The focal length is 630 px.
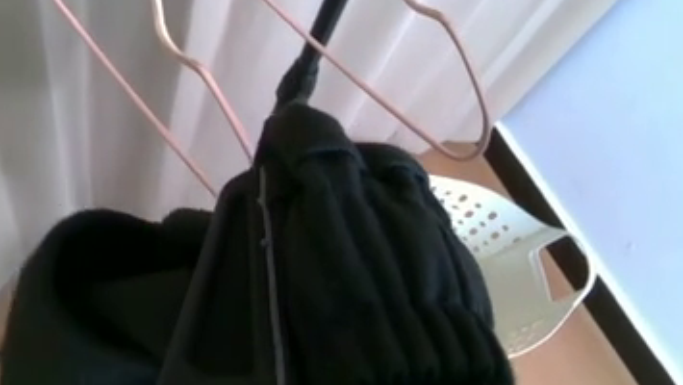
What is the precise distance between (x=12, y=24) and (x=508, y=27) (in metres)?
0.974

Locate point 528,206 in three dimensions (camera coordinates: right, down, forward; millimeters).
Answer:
(478, 39, 1743)

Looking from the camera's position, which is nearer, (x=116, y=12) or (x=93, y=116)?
(x=116, y=12)

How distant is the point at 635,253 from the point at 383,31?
87.5 centimetres

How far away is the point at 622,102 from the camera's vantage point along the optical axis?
1.474 meters

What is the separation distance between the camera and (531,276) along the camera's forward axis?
132.8 cm

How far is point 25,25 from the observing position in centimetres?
64.3

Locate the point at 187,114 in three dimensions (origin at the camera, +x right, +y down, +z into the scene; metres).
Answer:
(-0.257, -0.131, 1.028)

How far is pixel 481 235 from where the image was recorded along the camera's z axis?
139.8 centimetres

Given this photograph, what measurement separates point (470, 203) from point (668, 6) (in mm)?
529

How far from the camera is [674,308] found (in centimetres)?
151.8

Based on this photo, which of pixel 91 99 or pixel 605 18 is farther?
pixel 605 18

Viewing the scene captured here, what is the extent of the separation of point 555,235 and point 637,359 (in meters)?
0.538

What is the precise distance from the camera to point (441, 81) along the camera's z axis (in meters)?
1.406

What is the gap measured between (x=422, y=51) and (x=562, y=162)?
59.4 cm

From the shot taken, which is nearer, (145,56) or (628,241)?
(145,56)

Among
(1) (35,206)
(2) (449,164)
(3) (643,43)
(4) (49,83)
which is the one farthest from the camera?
(2) (449,164)

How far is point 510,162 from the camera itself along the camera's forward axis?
175.7 centimetres

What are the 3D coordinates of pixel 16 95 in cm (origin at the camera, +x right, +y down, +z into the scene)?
(-41.0, -12.4, 74.6)

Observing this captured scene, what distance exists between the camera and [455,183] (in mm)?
1350

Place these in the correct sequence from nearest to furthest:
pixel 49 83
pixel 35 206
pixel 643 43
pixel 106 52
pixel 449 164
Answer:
pixel 49 83 → pixel 106 52 → pixel 35 206 → pixel 643 43 → pixel 449 164

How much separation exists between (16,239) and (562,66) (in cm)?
125.7

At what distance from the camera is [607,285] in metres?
1.637
